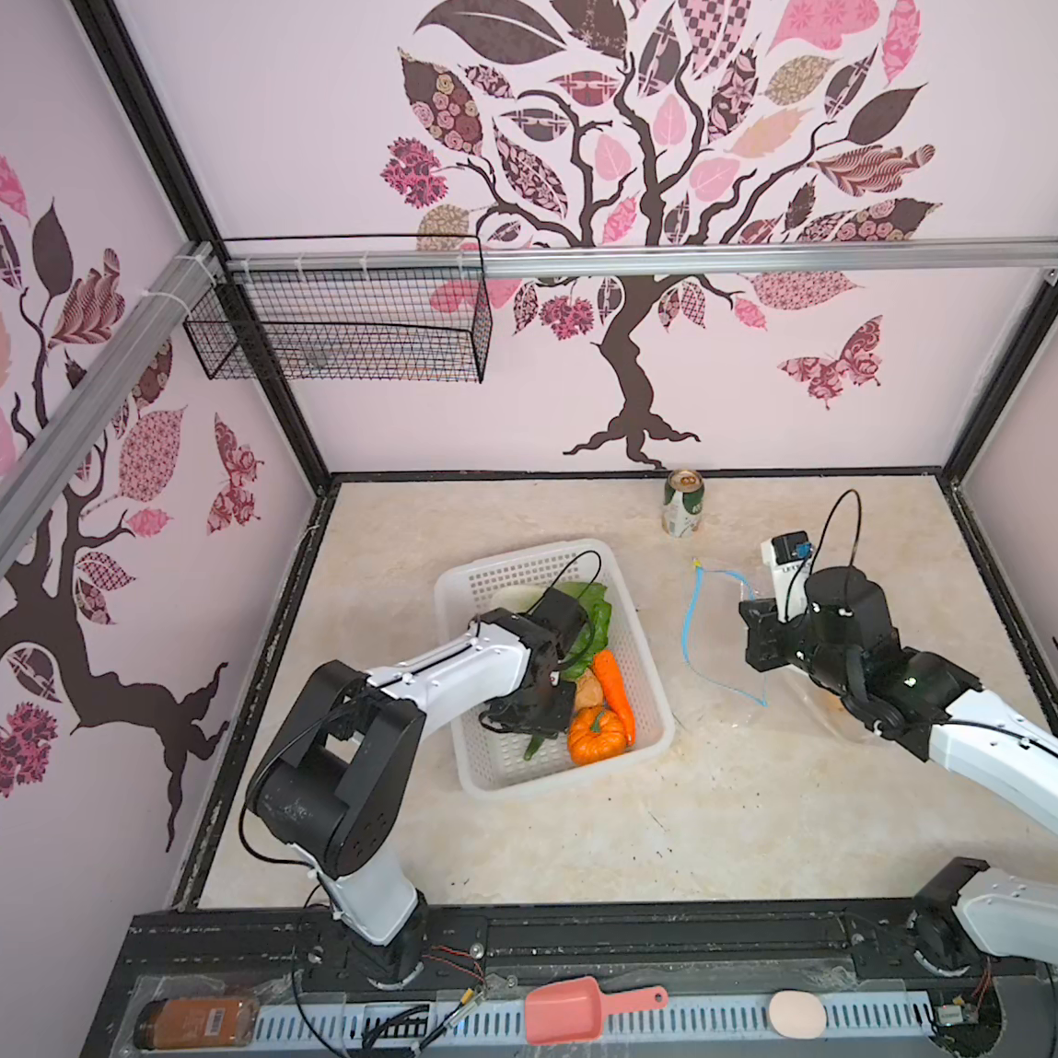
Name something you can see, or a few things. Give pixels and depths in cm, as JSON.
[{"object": "green beverage can", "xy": [682, 502], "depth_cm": 106.7}]
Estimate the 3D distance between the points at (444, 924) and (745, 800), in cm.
39.5
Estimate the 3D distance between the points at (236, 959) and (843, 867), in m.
0.726
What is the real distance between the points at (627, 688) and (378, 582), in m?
0.458
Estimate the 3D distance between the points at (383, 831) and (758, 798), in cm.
53.2
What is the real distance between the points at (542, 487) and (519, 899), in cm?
67.7
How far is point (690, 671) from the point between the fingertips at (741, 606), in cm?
10.4
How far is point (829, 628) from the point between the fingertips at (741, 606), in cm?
20.4
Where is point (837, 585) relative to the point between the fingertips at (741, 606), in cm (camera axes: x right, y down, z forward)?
4.9, -4.0, -19.9
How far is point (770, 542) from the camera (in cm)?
72.0
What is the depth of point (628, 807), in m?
0.865
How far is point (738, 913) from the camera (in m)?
0.791
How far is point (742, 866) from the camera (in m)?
0.821
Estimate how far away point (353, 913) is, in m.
0.594
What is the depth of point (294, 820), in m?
0.469
